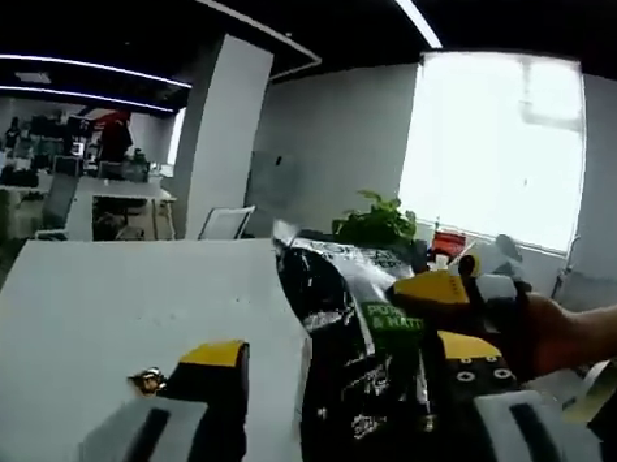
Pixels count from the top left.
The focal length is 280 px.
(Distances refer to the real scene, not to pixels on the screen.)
point (538, 331)–point (552, 288) distance - 7.7ft.
nearer the camera, point (123, 336) or point (264, 25) - Point (123, 336).
direct distance point (443, 94)–point (123, 336) - 9.8ft.
camera range to point (271, 30) - 8.1ft.
distance point (232, 217) to point (264, 25) - 7.8ft.
point (443, 94) distance from lens - 7.5ft.
deeper of point (538, 331) and point (232, 217) - Point (232, 217).
